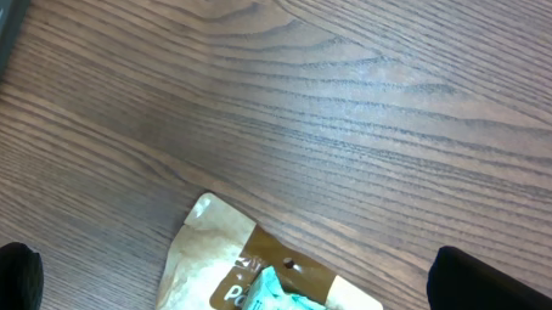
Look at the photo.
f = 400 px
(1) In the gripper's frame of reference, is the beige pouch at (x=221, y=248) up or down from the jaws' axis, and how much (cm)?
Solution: 12 centimetres down
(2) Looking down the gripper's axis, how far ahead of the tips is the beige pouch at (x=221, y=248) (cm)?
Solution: Roughly 13 centimetres
